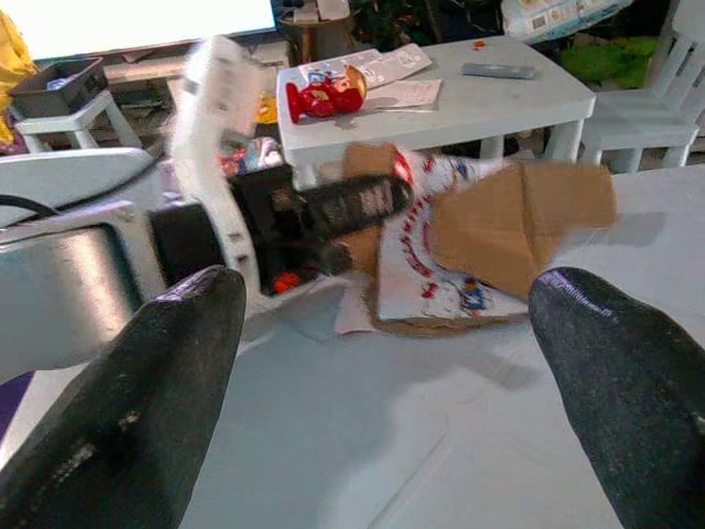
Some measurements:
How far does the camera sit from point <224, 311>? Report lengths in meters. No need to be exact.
0.09
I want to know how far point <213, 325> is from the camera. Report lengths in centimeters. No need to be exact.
8
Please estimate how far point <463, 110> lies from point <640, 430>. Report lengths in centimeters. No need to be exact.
91
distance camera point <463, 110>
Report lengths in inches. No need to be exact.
35
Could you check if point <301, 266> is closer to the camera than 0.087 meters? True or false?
false
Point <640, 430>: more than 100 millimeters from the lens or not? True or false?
false
